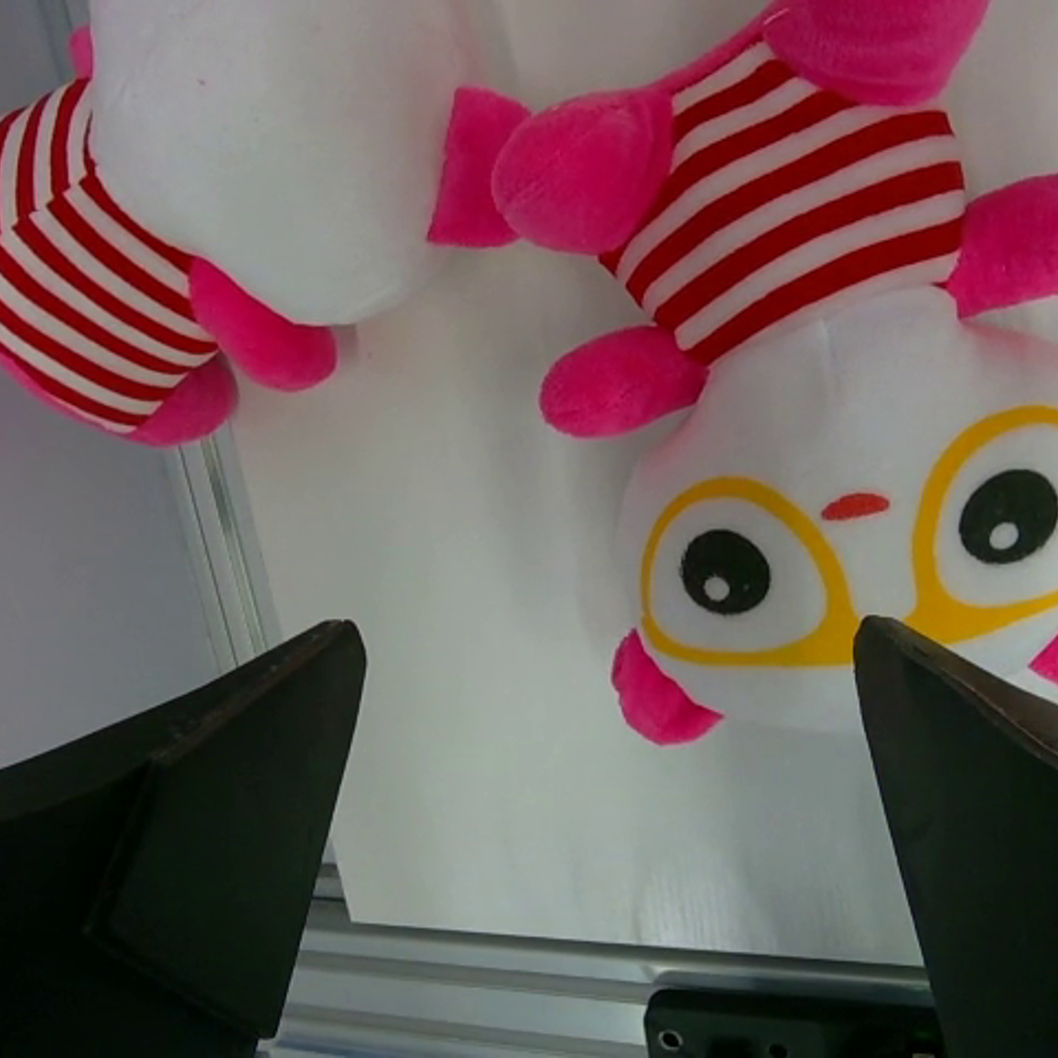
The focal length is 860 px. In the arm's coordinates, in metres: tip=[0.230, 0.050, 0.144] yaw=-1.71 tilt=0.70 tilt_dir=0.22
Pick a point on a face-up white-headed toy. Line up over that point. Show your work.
Face-up white-headed toy: at (876, 488)
Going straight down, the gripper lands at: (675, 562)
Gap right in the image ≈ 0.043 m
Gap up in the image ≈ 0.021 m
Image right, in the arm's axes = (cos(yaw), sin(yaw)) = (cos(-1.71), sin(-1.71)) = (-0.139, -0.990)
Image up, in the arm's axes = (-sin(yaw), cos(yaw)) = (0.990, -0.139)
Move = gap right × image right + gap up × image up = 0.043 × (-0.139, -0.990) + 0.021 × (0.990, -0.139) = (0.015, -0.045) m
Target = tip + move = (0.230, 0.050) + (0.015, -0.045) = (0.245, 0.005) m
Length of the move = √(0.015² + (-0.045)²) = 0.047 m
Already lined up (within 0.02 m)? 0.047 ≥ 0.02, so no
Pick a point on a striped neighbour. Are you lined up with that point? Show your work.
Striped neighbour: at (150, 199)
Going straight down, the gripper lands at: (675, 562)
Gap right in the image ≈ -0.135 m
Gap up in the image ≈ 0.087 m
Image right, in the arm's axes = (cos(yaw), sin(yaw)) = (cos(-1.71), sin(-1.71)) = (-0.139, -0.990)
Image up, in the arm's axes = (-sin(yaw), cos(yaw)) = (0.990, -0.139)
Move = gap right × image right + gap up × image up = -0.135 × (-0.139, -0.990) + 0.087 × (0.990, -0.139) = (0.105, 0.122) m
Target = tip + move = (0.230, 0.050) + (0.105, 0.122) = (0.335, 0.172) m
Length of the move = √(0.105² + 0.122²) = 0.161 m
Lined up (within 0.02 m)? 0.161 ≥ 0.02, so no
